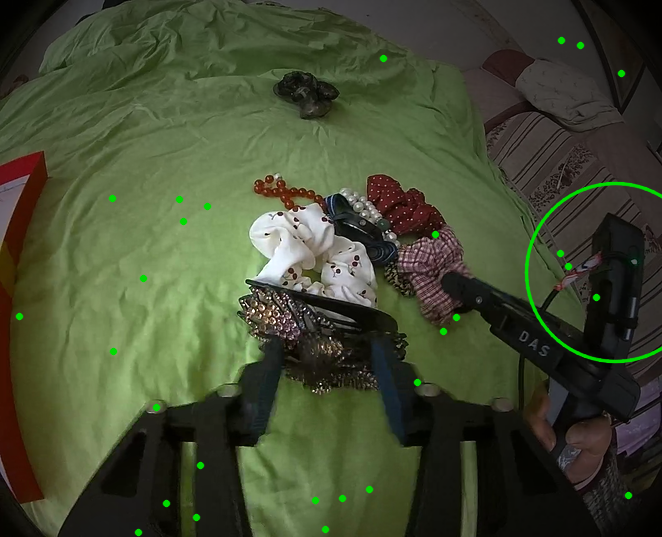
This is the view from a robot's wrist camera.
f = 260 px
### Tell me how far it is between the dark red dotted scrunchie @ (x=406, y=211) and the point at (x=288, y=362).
Best guess: 0.185 m.

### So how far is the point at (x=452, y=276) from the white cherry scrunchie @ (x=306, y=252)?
Looks like 0.112 m.

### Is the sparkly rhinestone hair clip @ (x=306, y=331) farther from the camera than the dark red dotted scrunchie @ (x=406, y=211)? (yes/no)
no

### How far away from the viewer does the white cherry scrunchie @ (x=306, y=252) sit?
Somewhere near 0.142 m.

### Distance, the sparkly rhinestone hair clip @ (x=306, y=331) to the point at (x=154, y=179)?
I'd say 0.174 m.

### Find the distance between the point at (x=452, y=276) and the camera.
Somewhere near 0.176 m.

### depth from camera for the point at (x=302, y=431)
That's 0.113 m.

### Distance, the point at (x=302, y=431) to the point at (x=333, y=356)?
Estimated: 0.047 m.

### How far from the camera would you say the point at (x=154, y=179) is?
Somewhere near 0.160 m.

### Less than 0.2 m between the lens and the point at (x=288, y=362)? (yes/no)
yes

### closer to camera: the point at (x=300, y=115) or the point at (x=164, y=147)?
It looks like the point at (x=164, y=147) is nearer.

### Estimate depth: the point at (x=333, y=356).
0.110 m.

